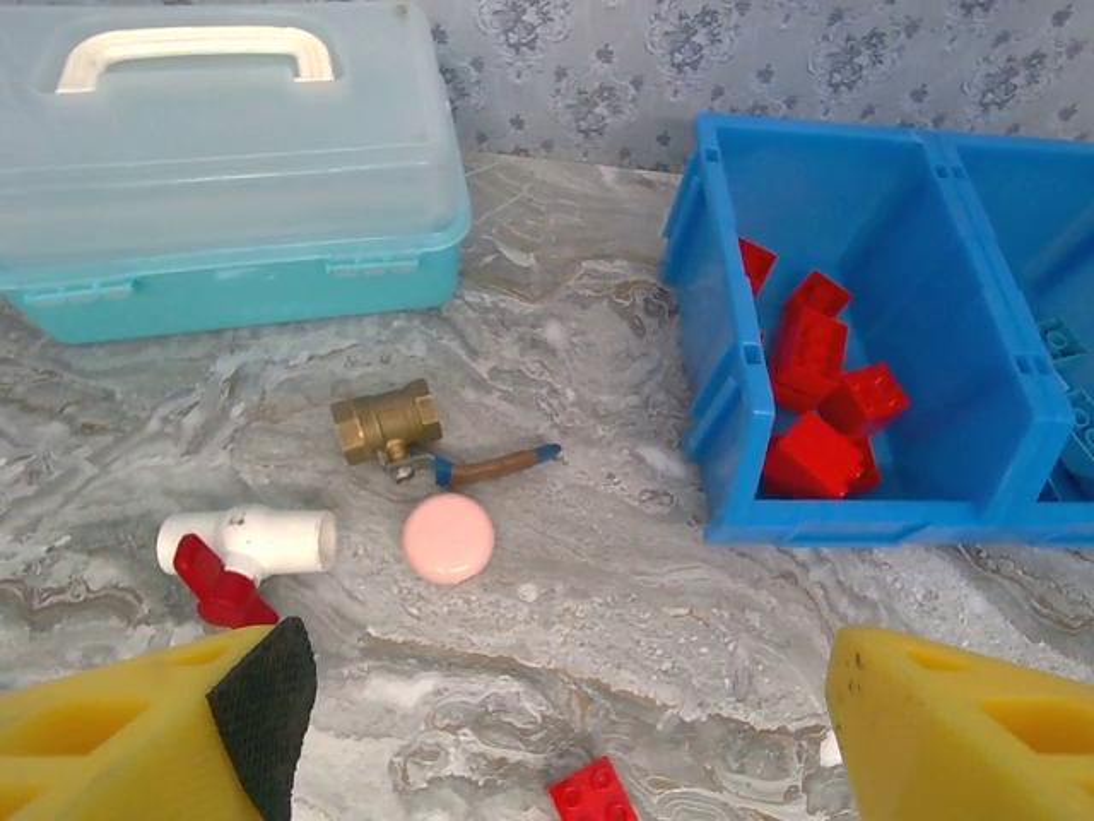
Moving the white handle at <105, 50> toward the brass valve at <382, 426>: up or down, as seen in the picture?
down
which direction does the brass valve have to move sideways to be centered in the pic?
right
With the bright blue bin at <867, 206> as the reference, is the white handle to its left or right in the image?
left
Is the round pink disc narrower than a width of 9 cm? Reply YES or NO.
YES
